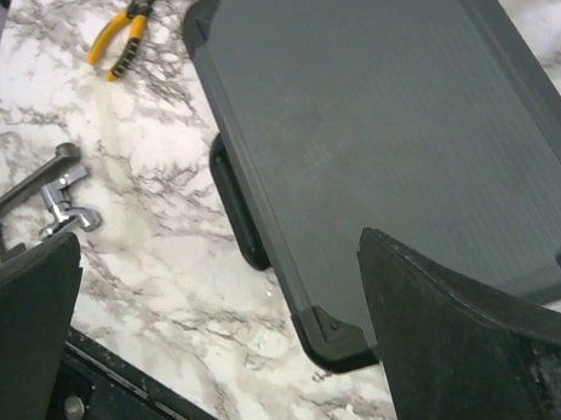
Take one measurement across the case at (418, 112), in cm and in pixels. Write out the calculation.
Physical span ≈ 21.4 cm
Endpoints: (240, 191), (537, 61)
Span in the image = √((537 − 240)² + (191 − 61)²) = 324 px
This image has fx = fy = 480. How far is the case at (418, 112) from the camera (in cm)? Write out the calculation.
Distance from the camera = focal length × physical span / span in the image = 480 × 21.4 / 324 = 31.7 cm
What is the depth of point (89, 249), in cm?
56.3
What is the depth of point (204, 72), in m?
0.393
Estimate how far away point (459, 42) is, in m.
0.300
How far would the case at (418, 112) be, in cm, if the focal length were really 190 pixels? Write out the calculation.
Distance from the camera = focal length × physical span / span in the image = 190 × 21.4 / 324 = 12.5 cm
